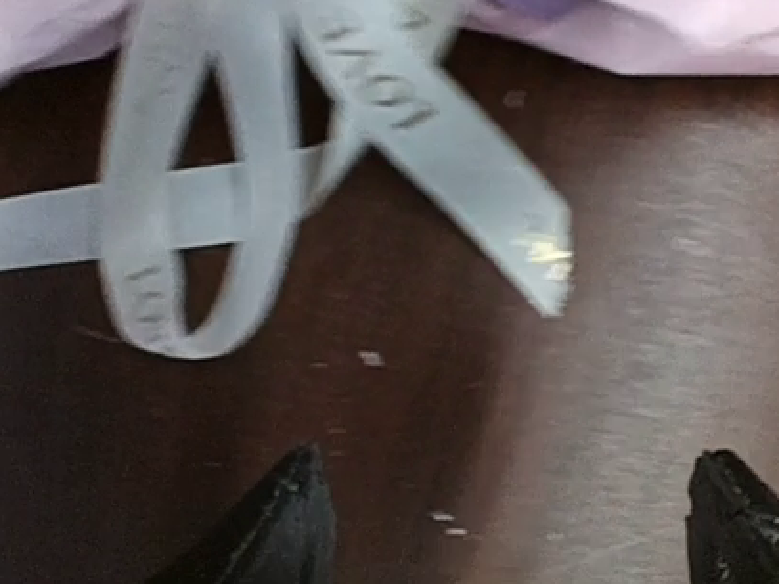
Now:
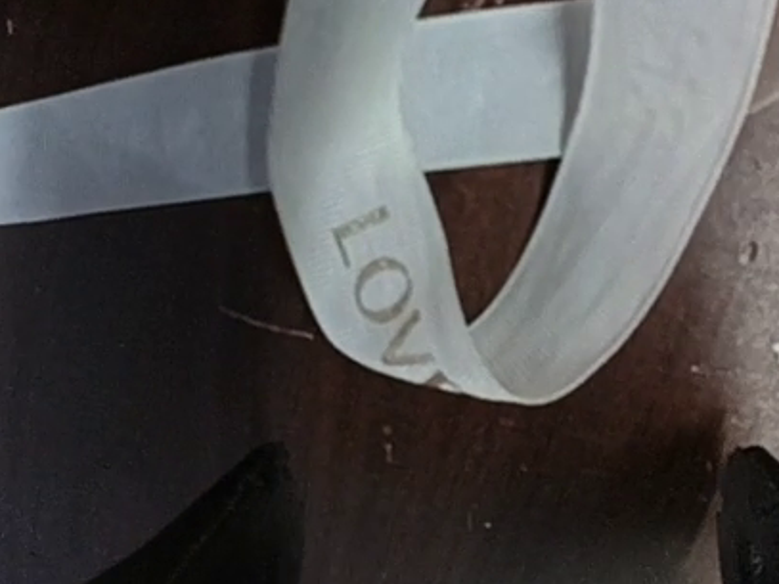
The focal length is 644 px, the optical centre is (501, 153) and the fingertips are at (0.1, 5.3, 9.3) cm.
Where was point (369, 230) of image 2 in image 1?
[147, 277]
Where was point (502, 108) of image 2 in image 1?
[207, 217]
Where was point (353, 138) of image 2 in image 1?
[139, 232]
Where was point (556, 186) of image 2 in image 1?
[233, 257]
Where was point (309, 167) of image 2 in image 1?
[118, 246]
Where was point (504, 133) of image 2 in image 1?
[210, 230]
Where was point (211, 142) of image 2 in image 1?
[70, 232]
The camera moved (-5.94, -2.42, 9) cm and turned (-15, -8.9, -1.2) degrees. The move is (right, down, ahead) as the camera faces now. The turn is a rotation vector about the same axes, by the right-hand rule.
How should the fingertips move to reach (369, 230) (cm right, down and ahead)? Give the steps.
Match in image 1: (147, 277)
Lens distortion: too large to triangulate
Depth by eye ≈ 9.8 cm
Right of the camera = (x - centre x) × depth / focal length = (369 - 501) × 9.8 / 644 = -2.0 cm
Down from the camera = (y - centre y) × depth / focal length = (230 - 153) × 9.8 / 644 = 1.2 cm
From the fingertips = (right, down, depth) - fingertips = (-2.0, 1.2, 9.8) - (0.1, 5.3, 9.3) = (-2.1, -4.1, 0.5) cm
Between the fingers? no
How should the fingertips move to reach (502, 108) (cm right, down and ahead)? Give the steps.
Match in image 1: (207, 217)
Lens distortion: too large to triangulate
Depth by eye ≈ 9.9 cm
Right of the camera = (x - centre x) × depth / focal length = (502 - 501) × 9.9 / 644 = 0.0 cm
Down from the camera = (y - centre y) × depth / focal length = (108 - 153) × 9.9 / 644 = -0.7 cm
From the fingertips = (right, down, depth) - fingertips = (0.0, -0.7, 9.9) - (0.1, 5.3, 9.3) = (-0.1, -6.0, 0.6) cm
Between the fingers? no
